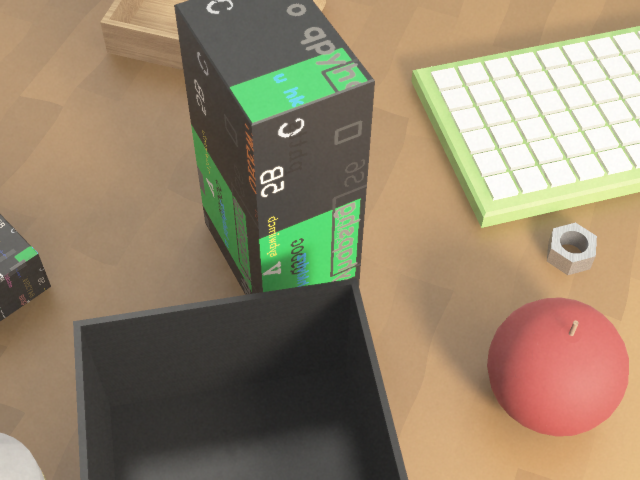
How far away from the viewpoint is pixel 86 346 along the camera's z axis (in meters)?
0.453

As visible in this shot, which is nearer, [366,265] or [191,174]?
[366,265]

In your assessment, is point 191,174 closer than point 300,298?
No

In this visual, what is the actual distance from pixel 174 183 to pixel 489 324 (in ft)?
0.700

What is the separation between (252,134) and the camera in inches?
16.12

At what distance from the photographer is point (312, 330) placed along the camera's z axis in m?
0.486

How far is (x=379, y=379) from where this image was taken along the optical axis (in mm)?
429

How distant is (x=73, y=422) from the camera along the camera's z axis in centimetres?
50.8

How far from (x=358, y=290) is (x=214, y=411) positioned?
113 millimetres

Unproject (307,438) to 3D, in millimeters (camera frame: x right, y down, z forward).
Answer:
(-6, 103, 500)

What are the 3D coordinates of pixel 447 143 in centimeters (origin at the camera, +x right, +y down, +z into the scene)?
(8.1, -6.1, 61.1)

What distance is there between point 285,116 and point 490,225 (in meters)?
0.215

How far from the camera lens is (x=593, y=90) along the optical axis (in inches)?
24.91

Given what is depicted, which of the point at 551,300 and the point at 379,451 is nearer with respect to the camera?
the point at 379,451

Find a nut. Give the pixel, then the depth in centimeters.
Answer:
(575,239), 57.4 centimeters

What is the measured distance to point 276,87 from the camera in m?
0.417

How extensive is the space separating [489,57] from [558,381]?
273mm

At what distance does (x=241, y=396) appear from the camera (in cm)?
51.4
